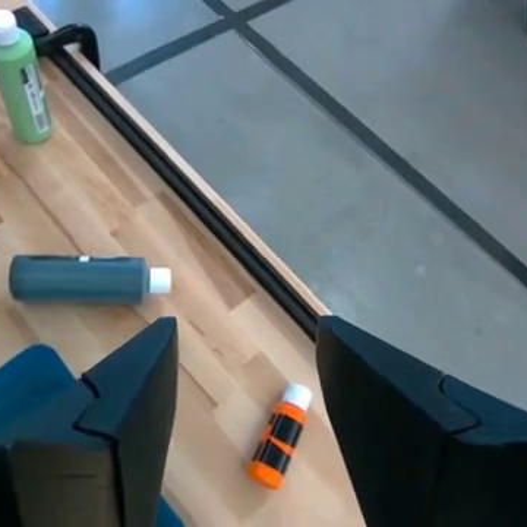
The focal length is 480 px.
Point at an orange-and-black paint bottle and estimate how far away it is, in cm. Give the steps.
Pixel: (281, 436)
Endpoints: (261, 485), (300, 384)
Apparent size = sqrt((300 - 261)^2 + (485 - 384)^2) = 108 px
Real size ≈ 10.2 cm
Distance = focal length * real size / apparent size = 480 * 10.2 / 108 = 45.3 cm
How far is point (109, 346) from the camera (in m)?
0.506
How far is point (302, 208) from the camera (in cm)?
167.8
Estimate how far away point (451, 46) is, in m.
2.189
